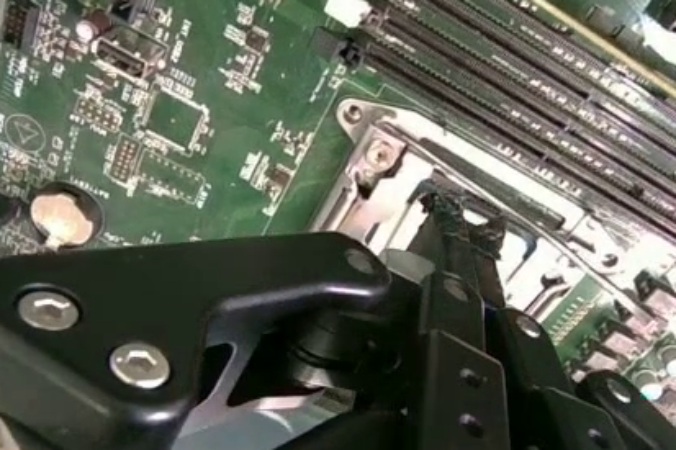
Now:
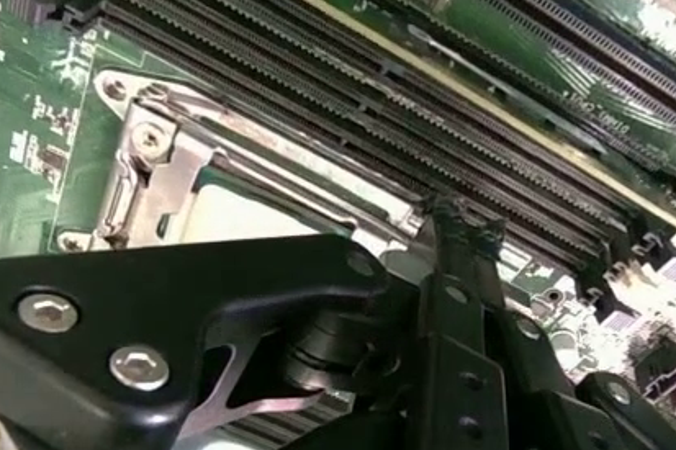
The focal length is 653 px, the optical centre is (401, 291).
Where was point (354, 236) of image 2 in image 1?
[540, 238]
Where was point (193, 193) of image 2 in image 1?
[408, 204]
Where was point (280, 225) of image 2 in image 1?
hidden
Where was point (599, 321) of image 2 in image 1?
out of view
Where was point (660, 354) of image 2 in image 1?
out of view
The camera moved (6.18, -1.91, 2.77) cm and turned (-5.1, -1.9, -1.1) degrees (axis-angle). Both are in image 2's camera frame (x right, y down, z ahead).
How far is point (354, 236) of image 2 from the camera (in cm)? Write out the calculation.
Match in image 1: (540, 238)
Lens distortion: small
With the camera's turn undone = (540, 238) rotated by (5.1, 1.9, 1.1) degrees = (566, 181)
Disparity in x = 566 - 354 = 212 px
Pixels from centre = 566 - 401 = 165 px
Depth = (focal length × move right - pixels from centre × move ahead) / disparity = (653 × 6.18 - 165 × 2.77) / 212 = (4035.54 - 457.05) / 212 = 3578.49 / 212 = 16.9 cm
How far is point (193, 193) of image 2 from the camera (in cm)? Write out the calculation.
Match in image 1: (408, 204)
Lens distortion: small
With the camera's turn undone = (408, 204) rotated by (5.1, 1.9, 1.1) degrees = (432, 144)
Disparity in x = 432 - 193 = 239 px
Pixels from centre = 432 - 401 = 31 px
Depth = (focal length × move right - pixels from centre × move ahead) / disparity = (653 × 6.18 - 31 × 2.77) / 239 = (4035.54 - 85.87) / 239 = 3949.67 / 239 = 16.5 cm
